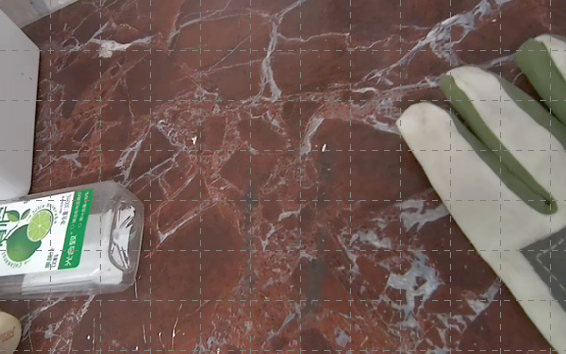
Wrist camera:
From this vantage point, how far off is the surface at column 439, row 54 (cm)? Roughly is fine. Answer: around 28 cm
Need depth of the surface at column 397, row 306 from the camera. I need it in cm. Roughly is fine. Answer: around 23 cm
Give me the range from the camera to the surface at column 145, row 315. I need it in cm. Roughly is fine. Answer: around 26 cm
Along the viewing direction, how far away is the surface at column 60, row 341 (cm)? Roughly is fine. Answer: around 27 cm
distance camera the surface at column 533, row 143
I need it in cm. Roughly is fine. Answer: around 23 cm
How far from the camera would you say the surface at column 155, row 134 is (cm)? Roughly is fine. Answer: around 32 cm
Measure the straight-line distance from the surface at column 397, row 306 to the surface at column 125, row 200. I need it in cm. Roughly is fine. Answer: around 18 cm
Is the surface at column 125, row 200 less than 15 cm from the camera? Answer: no
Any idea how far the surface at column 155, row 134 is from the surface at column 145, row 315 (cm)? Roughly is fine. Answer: around 13 cm
